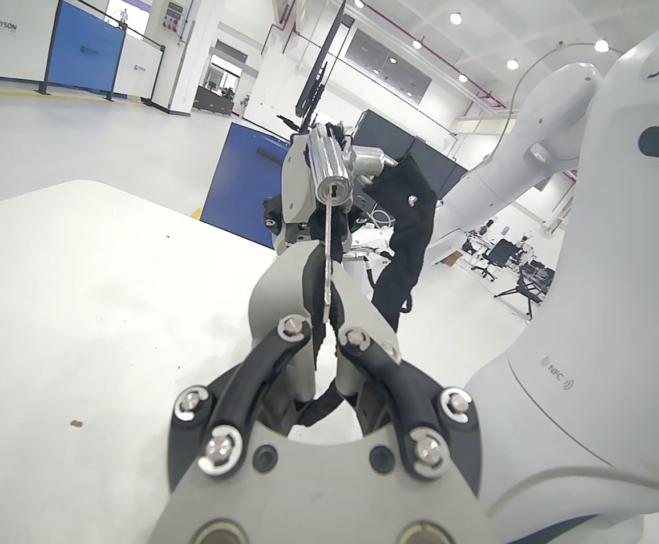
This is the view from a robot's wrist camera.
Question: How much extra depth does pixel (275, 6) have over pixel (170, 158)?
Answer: approximately 2.46 meters

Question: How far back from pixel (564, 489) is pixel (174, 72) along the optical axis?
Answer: approximately 4.07 meters

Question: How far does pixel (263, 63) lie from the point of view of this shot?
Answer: approximately 5.80 meters

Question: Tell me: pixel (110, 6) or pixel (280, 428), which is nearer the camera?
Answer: pixel (280, 428)

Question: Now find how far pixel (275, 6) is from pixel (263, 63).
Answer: approximately 1.15 meters

